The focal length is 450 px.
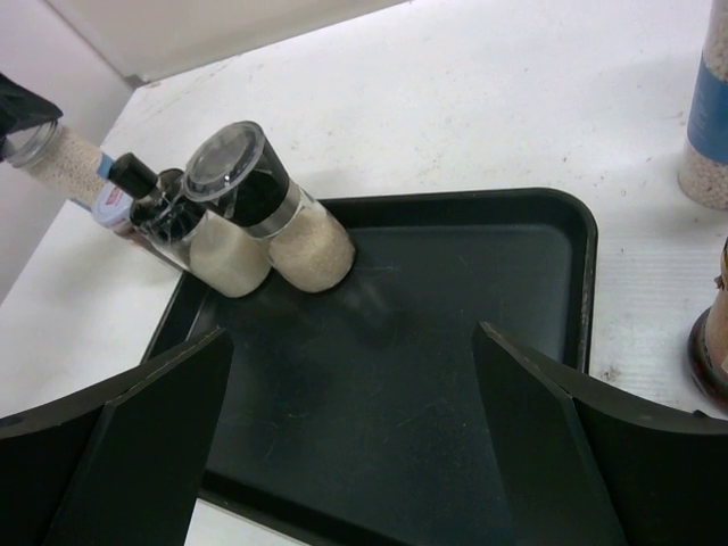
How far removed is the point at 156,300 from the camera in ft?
1.484

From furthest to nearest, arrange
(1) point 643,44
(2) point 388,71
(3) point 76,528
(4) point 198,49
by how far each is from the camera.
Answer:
(4) point 198,49 → (2) point 388,71 → (1) point 643,44 → (3) point 76,528

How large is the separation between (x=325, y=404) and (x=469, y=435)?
0.102m

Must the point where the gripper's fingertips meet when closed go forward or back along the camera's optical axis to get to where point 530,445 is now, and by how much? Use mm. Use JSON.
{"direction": "back", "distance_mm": 51}

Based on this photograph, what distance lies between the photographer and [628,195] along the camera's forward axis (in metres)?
0.292

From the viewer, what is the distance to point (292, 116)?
1.663ft

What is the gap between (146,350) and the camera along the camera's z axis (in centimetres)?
38.8

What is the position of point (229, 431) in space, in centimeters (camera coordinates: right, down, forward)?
(-10.3, 11.6, 33.5)

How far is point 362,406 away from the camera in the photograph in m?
0.299

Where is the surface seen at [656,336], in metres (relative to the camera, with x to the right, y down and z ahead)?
(0.161, 0.033, 0.245)

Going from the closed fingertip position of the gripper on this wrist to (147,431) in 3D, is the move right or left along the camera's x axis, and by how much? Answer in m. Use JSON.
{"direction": "left", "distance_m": 0.041}

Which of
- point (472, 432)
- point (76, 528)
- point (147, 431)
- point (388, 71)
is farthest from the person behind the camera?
point (388, 71)

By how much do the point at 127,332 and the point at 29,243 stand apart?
0.375 metres

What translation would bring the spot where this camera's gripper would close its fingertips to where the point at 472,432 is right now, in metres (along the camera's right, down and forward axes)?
(0.067, 0.072, 0.112)

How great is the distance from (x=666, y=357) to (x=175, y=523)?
0.809ft

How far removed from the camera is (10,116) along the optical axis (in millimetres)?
337

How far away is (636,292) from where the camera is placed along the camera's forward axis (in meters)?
0.261

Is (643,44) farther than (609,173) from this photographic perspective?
Yes

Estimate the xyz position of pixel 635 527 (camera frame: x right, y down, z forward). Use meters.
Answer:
(0.039, 0.036, 0.064)

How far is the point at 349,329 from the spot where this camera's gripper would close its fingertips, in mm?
186

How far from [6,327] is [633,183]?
0.699 meters

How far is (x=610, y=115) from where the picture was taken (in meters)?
0.327

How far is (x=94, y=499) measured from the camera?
76 millimetres

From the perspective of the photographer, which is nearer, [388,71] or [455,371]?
[455,371]

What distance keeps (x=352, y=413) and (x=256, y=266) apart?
0.507ft

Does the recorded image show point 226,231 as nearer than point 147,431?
No

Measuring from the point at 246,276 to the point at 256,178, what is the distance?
0.430 ft
